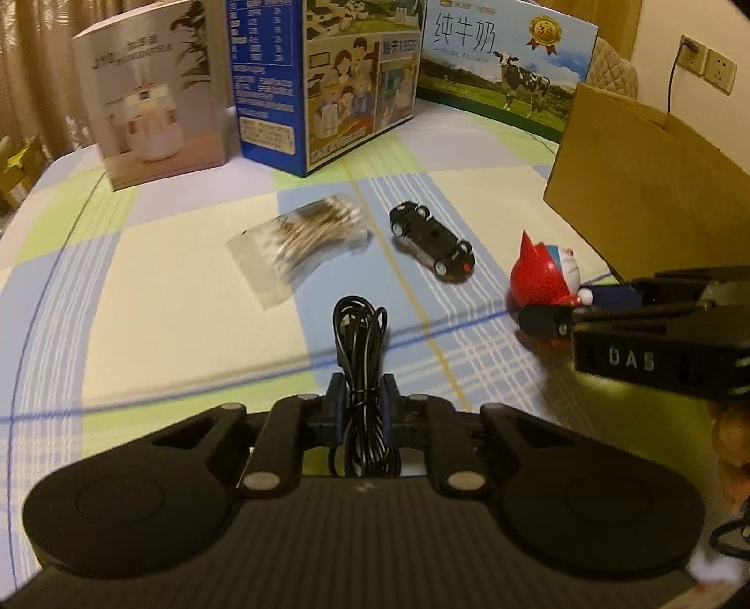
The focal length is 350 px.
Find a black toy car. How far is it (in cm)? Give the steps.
Pixel: (433, 248)
Endpoints: (392, 209), (470, 276)
Size in the image = √((470 - 392)² + (276 - 209)²) = 103 px
Real size ≈ 7.0 cm
Distance from the camera = focal length · real size / size in the image = 350 · 7.0 / 103 = 23.8 cm
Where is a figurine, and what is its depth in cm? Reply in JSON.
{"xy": [543, 277], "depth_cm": 17.8}
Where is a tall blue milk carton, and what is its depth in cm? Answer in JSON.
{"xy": [337, 79], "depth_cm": 27.0}
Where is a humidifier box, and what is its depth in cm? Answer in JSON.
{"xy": [154, 93], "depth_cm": 24.0}
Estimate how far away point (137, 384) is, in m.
0.165
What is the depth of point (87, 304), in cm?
19.8
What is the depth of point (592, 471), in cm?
5.4
